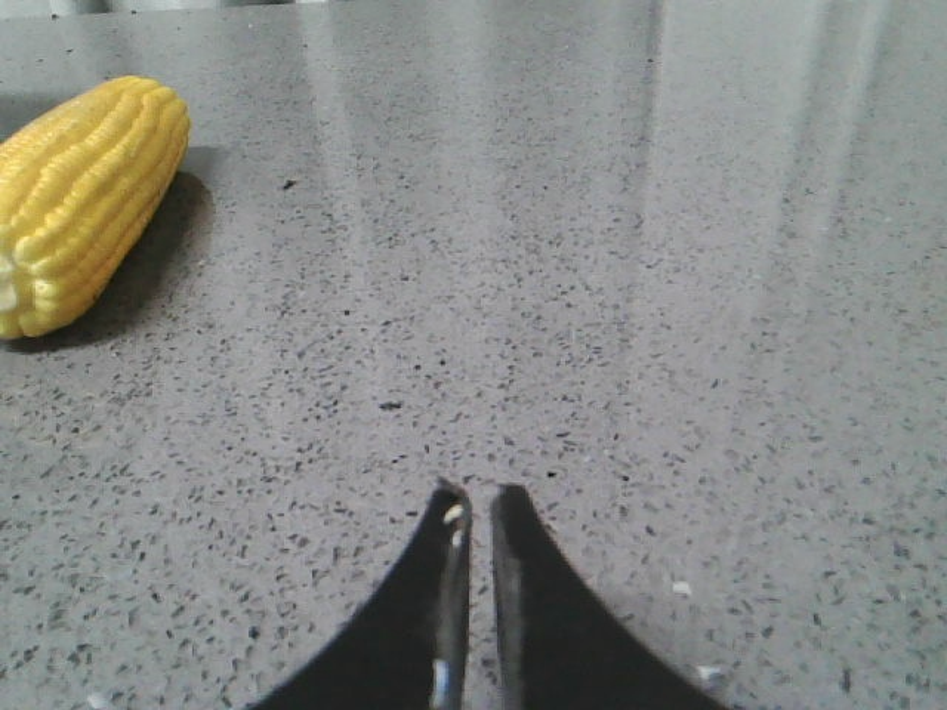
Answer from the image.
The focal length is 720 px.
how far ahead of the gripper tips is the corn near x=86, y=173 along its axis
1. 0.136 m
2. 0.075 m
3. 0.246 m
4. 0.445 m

1

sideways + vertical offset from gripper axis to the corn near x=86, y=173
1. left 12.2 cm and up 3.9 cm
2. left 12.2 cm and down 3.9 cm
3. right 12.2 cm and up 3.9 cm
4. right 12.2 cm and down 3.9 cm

1

